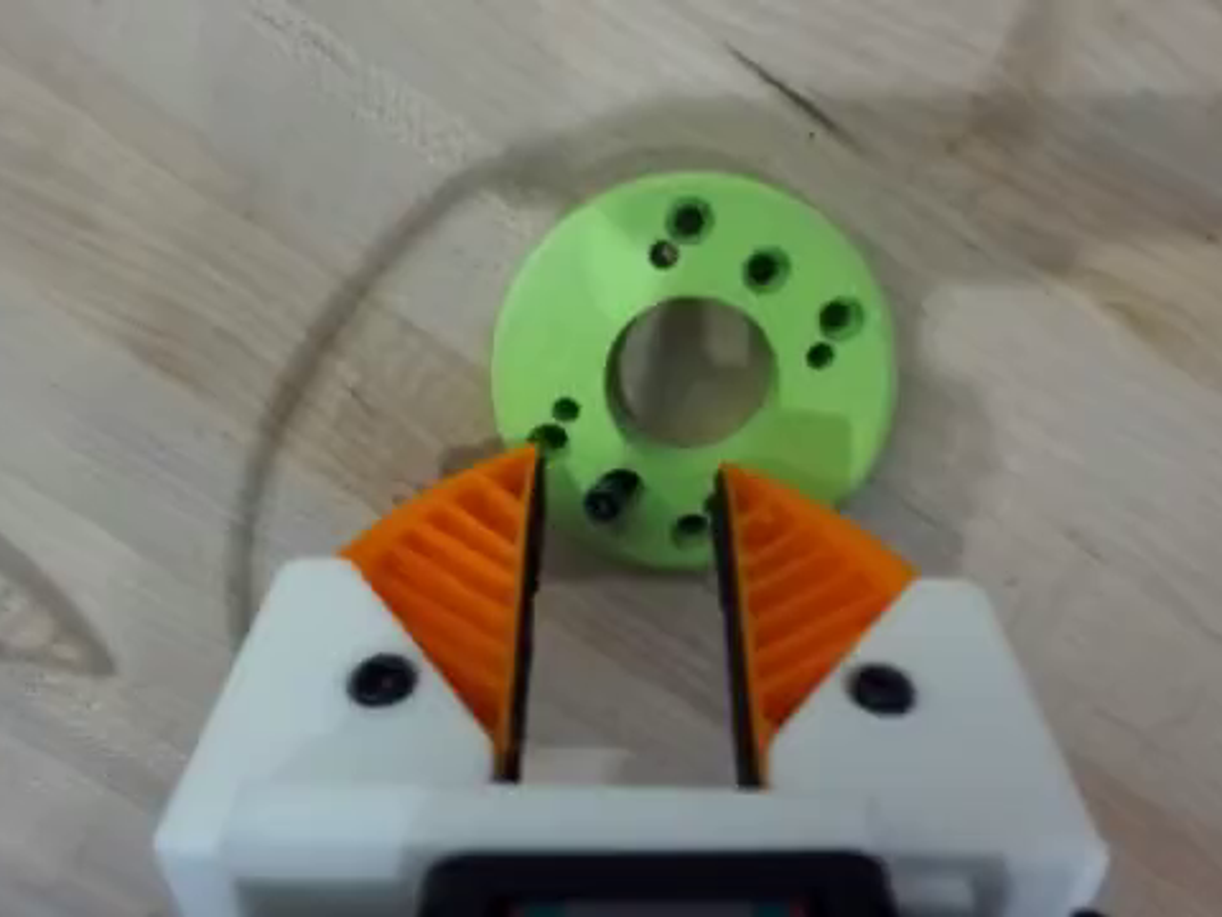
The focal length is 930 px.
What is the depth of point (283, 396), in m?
0.228
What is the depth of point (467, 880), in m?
0.105
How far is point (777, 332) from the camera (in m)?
0.199
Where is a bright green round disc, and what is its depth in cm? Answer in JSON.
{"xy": [711, 238], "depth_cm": 20.1}
